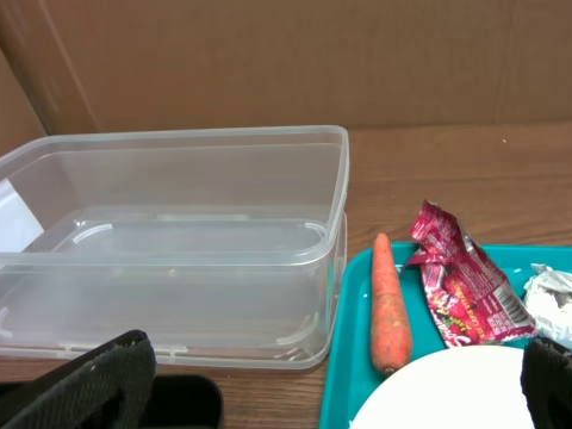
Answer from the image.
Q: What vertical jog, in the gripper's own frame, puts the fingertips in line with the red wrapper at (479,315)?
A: It's 113 mm down.
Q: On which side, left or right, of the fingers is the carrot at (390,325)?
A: I'm going with right.
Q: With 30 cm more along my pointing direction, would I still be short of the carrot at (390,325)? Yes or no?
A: no
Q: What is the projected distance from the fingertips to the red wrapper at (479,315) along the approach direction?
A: The red wrapper at (479,315) is 146 mm ahead.
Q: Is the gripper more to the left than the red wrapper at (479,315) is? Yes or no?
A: yes
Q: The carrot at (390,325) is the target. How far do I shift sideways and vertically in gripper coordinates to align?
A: Shift 35 mm right and 109 mm down.
